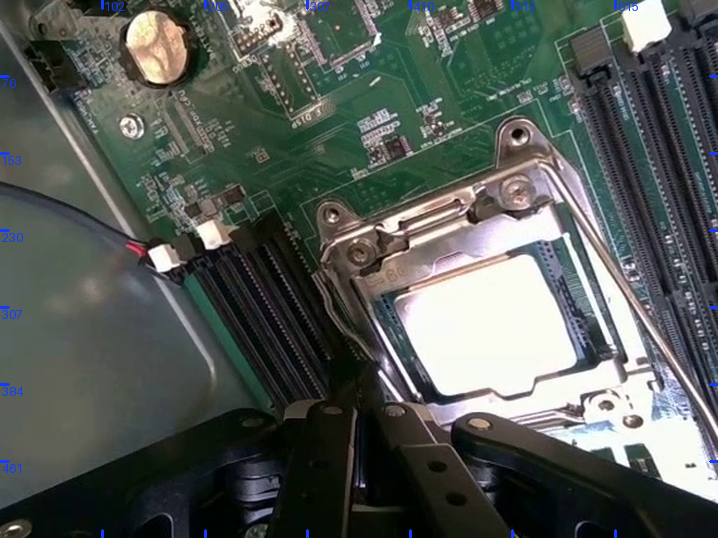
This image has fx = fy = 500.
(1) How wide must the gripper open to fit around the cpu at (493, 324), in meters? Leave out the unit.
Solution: 0.043
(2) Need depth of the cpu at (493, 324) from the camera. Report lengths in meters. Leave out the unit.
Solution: 0.142
